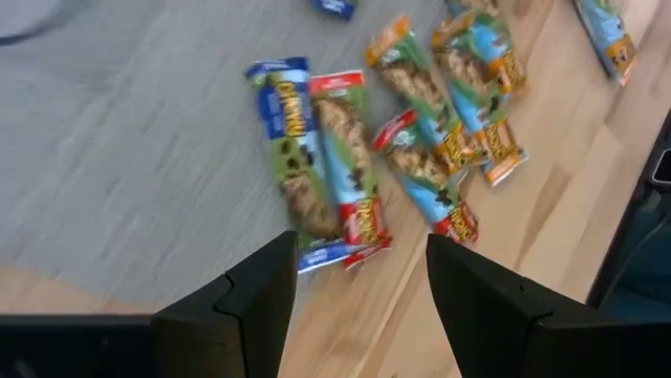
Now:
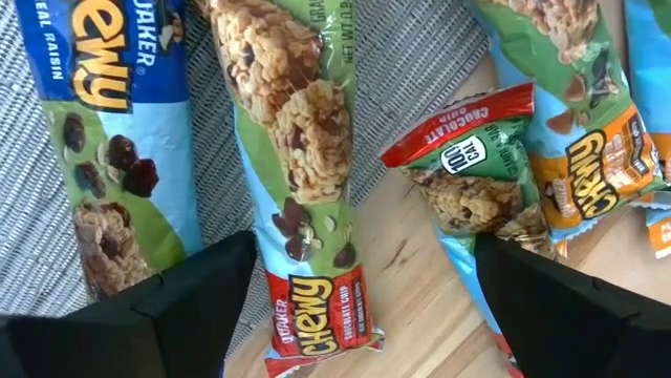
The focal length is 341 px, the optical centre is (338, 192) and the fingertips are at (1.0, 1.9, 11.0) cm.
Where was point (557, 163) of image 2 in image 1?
[442, 146]
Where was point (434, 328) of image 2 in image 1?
[412, 237]
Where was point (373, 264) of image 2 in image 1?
[383, 200]
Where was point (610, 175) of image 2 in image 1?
[462, 149]
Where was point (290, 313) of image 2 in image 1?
[357, 220]
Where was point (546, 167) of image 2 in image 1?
[439, 149]
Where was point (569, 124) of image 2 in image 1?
[441, 130]
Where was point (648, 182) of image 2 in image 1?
[475, 151]
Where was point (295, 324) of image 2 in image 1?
[359, 226]
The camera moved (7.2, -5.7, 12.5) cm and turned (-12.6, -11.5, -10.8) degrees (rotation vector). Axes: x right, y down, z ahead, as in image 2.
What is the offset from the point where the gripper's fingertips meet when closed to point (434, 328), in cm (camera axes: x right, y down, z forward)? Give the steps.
Same point in image 1: (412, 237)
Lens distortion: small
Without the rotation = (412, 237) rotated by (12.6, 11.5, 10.8) degrees = (483, 183)
Disparity in y = 183 - 328 = -145 px
Pixels from centre = 183 - 192 = -9 px
Depth = (focal length * move down - pixels from centre * move ahead) / disparity = (341 * (-5.7) - (-9) * 12.5) / (-145) = (-1943.7 - (-112.5)) / (-145) = -1831.2 / (-145) = 12.6 cm
Right of the camera = (x - centre x) * depth / focal length = (434 - 338) * 12.6 / 341 = 3.5 cm
Down from the camera = (y - centre y) * depth / focal length = (328 - 192) * 12.6 / 341 = 5.0 cm
Offset = (right, down, depth) - fingertips = (3.5, 5.0, 12.6) - (1.0, 1.9, 11.0) = (2.5, 3.1, 1.6) cm
Between the fingers? no
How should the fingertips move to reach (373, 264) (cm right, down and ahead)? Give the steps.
Same point in image 1: (383, 200)
Lens distortion: small
Without the rotation = (383, 200) rotated by (12.6, 11.5, 10.8) degrees = (462, 139)
Disparity in y = 139 - 264 = -125 px
Pixels from centre = 139 - 192 = -53 px
Depth = (focal length * move down - pixels from centre * move ahead) / disparity = (341 * (-5.7) - (-53) * 12.5) / (-125) = (-1943.7 - (-662.5)) / (-125) = -1281.2 / (-125) = 10.2 cm
Right of the camera = (x - centre x) * depth / focal length = (373 - 338) * 10.2 / 341 = 1.0 cm
Down from the camera = (y - centre y) * depth / focal length = (264 - 192) * 10.2 / 341 = 2.2 cm
Offset = (right, down, depth) - fingertips = (1.0, 2.2, 10.2) - (1.0, 1.9, 11.0) = (0.0, 0.3, -0.8) cm
Between the fingers? yes
